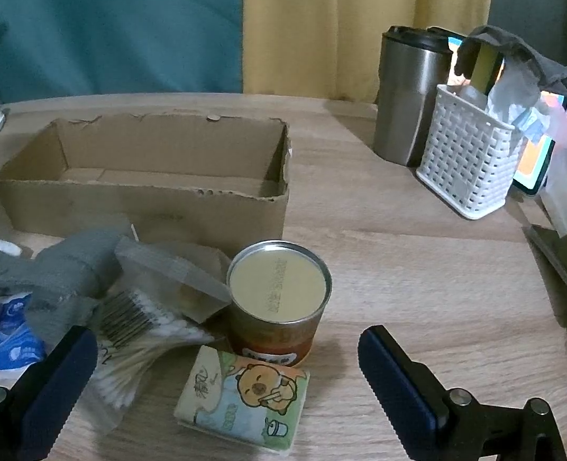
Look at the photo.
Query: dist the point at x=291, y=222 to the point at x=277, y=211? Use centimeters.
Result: They're about 8.0 cm apart.
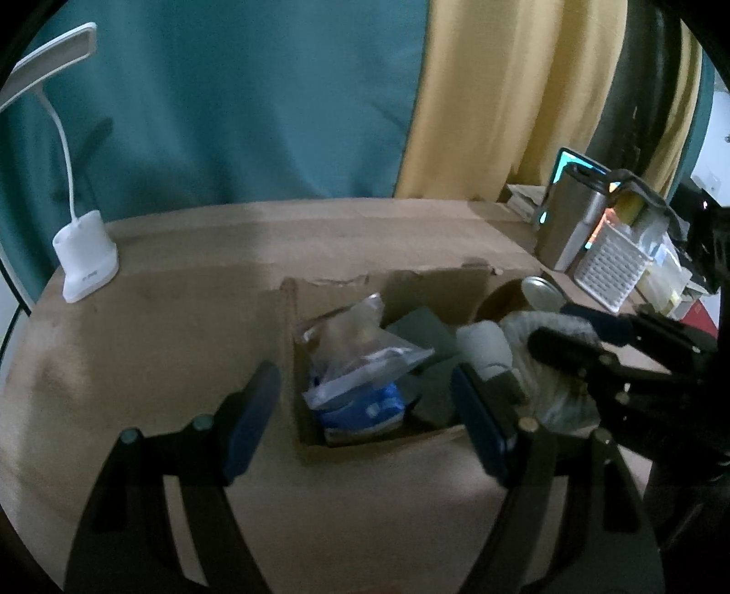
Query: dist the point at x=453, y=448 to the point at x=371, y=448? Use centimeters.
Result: They're about 9.7 cm apart.
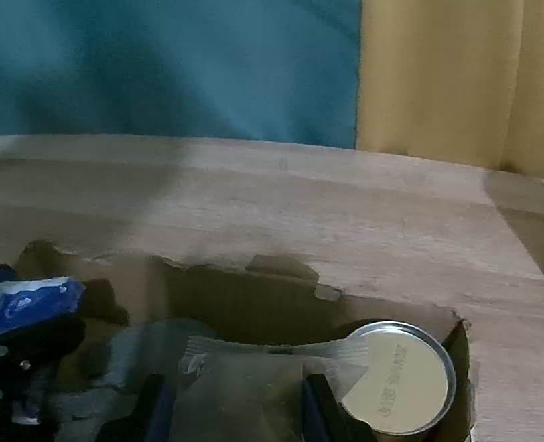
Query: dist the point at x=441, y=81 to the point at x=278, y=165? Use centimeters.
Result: They're about 18.7 cm apart.
